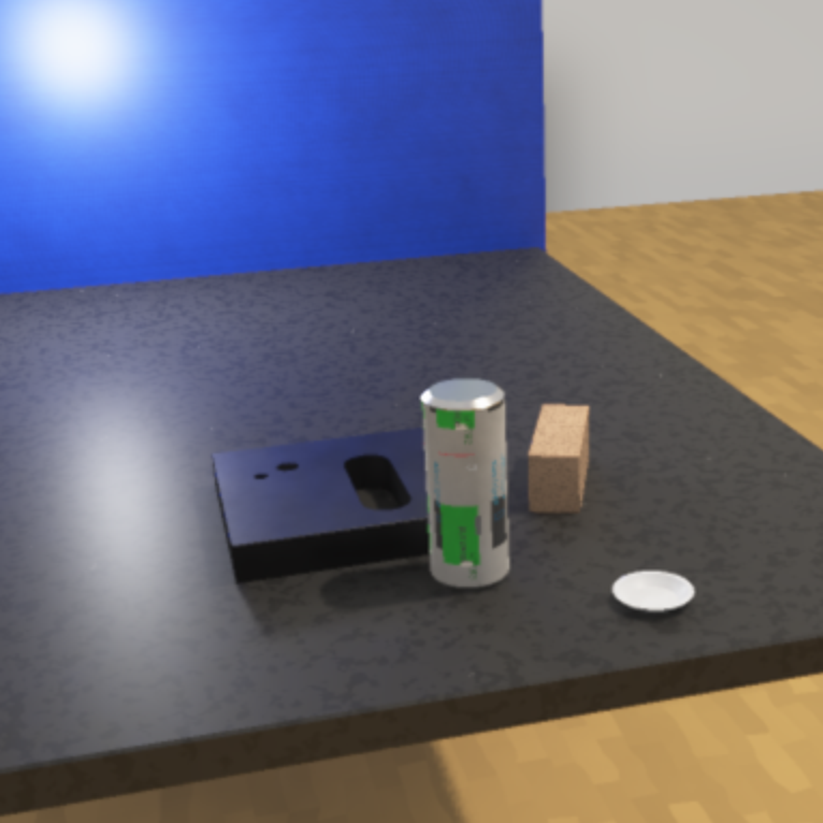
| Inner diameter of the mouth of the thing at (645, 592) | 4.6 cm |
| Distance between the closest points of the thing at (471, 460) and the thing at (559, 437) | 8.4 cm |
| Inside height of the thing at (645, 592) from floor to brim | 0.6 cm |
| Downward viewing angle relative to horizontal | 20 degrees |
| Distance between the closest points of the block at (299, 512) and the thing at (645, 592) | 11.7 cm |
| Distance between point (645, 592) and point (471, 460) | 14.5 cm |
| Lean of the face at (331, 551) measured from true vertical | 0 degrees |
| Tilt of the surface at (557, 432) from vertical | 90 degrees |
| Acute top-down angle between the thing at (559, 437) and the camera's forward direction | 12 degrees |
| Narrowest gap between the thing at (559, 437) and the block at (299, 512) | 5.1 cm |
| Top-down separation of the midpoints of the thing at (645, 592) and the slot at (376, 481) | 23.9 cm |
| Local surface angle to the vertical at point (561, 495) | 0 degrees |
